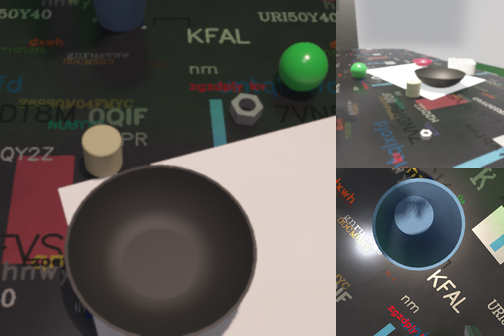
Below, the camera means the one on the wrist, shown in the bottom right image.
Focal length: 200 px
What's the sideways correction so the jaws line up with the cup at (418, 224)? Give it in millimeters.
29mm to the right.
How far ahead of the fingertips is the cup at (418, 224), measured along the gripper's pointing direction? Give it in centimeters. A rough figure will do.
20cm.
